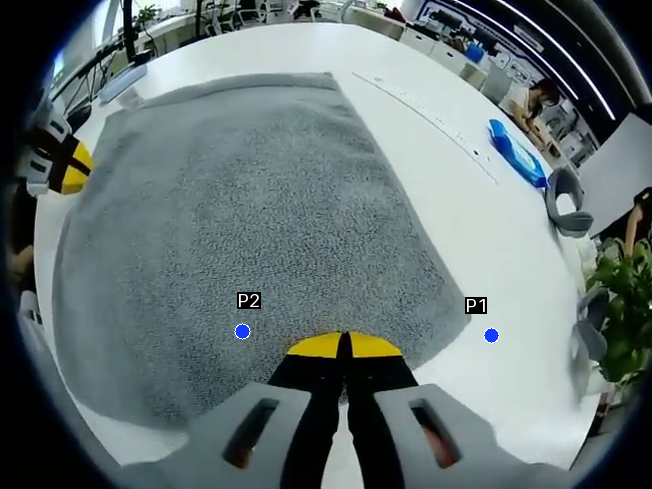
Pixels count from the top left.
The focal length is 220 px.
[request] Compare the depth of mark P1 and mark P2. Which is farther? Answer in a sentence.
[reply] Mark P1 is further away.
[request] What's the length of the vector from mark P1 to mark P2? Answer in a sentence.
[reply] I'd say 20.2 centimetres.
